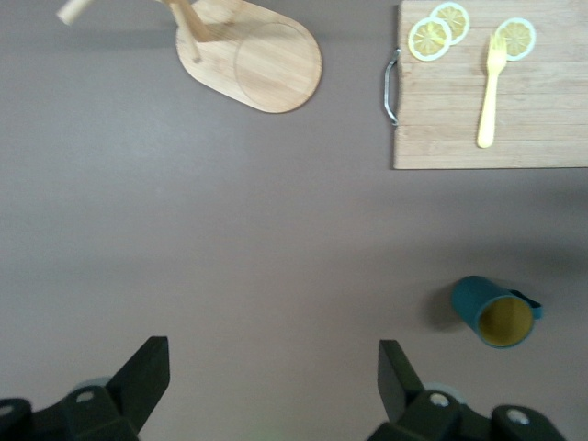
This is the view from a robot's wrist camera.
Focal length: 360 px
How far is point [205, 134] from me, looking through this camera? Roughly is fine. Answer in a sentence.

Point [205, 134] sits about 0.55 m away.

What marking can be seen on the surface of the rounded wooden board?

It has a circular outline on its surface.

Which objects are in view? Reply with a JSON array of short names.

["mug", "rectangular wooden board", "fork", "lemon slices", "rounded wooden board with a wooden stand", "black gripper fingers"]

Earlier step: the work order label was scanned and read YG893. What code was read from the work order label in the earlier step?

The work order label read YG893.

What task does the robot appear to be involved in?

Handling or arranging kitchen items

